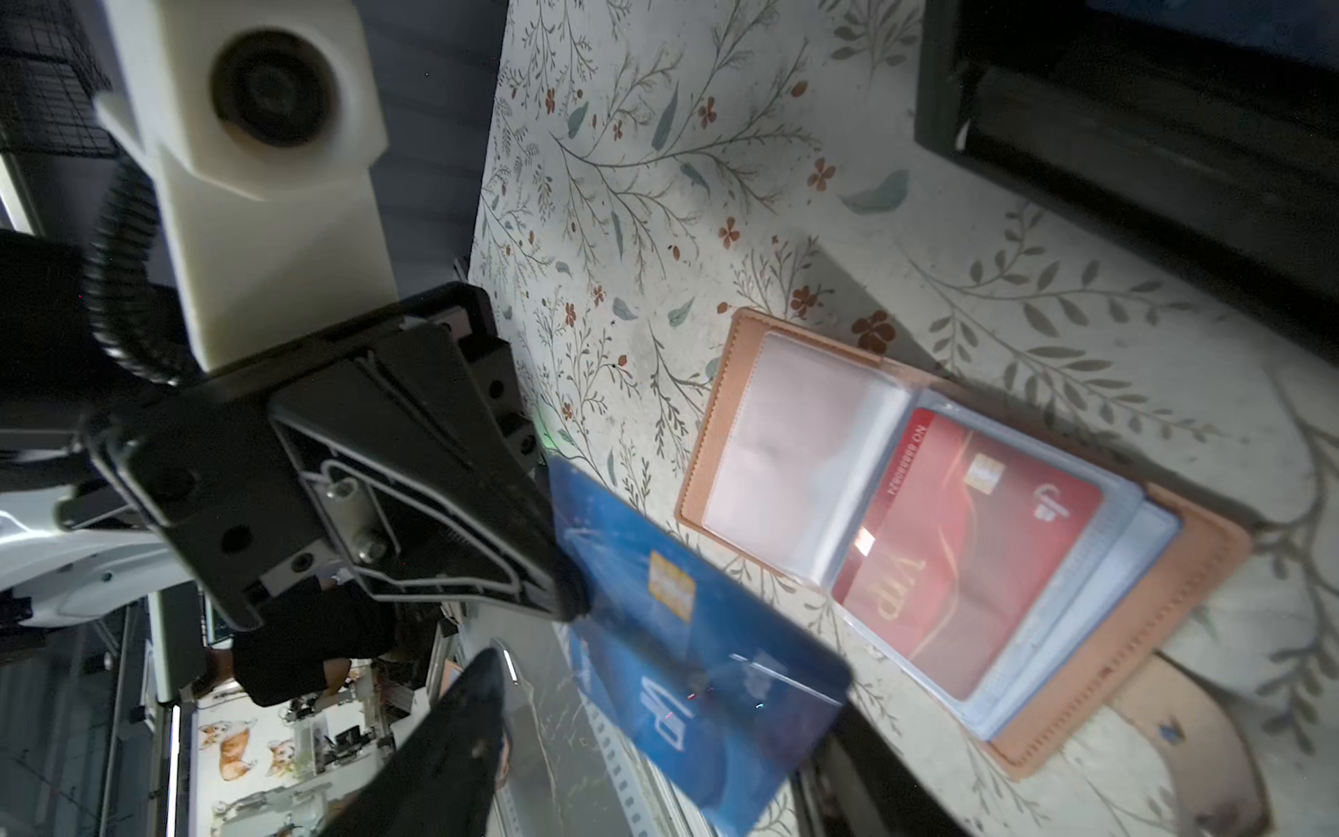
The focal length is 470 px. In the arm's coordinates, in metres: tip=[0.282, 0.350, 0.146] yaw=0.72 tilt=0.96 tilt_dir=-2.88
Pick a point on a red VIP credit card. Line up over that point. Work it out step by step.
Red VIP credit card: pixel (973, 521)
Where the gripper would land: (921, 539)
Offset right in the picture ≈ 0.016 m
Offset up in the picture ≈ 0.010 m
Picture right, in the arm's axes = (cos(yaw), sin(yaw)) = (cos(0.72), sin(0.72)) = (0.752, 0.659)
Picture up, in the arm's axes = (-sin(yaw), cos(yaw)) = (-0.659, 0.752)
Move = offset right · picture right + offset up · picture up = 0.016 · (0.752, 0.659) + 0.010 · (-0.659, 0.752) = (0.005, 0.018) m
Goal = tip + move = (0.282, 0.350) + (0.005, 0.018) = (0.287, 0.368) m
Distance to move = √(0.005² + 0.018²) = 0.019 m
Lined up to begin with (within 0.02 m)? 0.019 < 0.02, so yes
